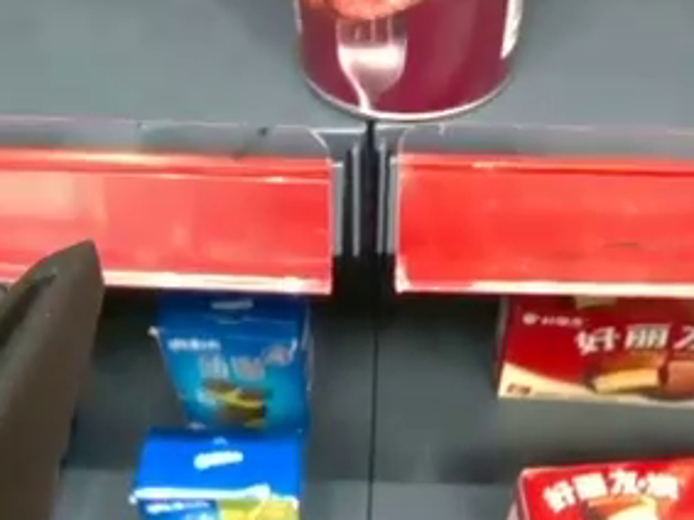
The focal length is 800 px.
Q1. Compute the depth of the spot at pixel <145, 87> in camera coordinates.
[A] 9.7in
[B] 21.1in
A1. [A] 9.7in

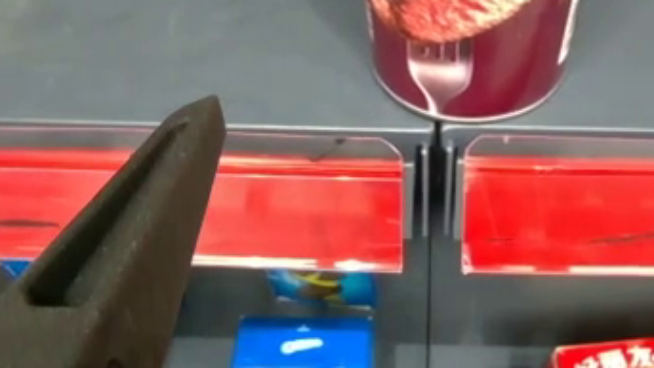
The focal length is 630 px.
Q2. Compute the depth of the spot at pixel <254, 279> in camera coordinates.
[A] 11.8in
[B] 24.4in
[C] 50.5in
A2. [B] 24.4in

